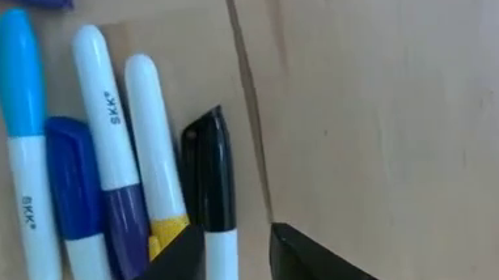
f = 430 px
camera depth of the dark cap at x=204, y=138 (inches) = 5.1
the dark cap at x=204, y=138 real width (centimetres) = 1.5
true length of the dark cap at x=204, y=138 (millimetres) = 34
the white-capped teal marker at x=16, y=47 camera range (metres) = 0.127
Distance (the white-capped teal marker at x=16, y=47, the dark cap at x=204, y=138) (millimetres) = 62
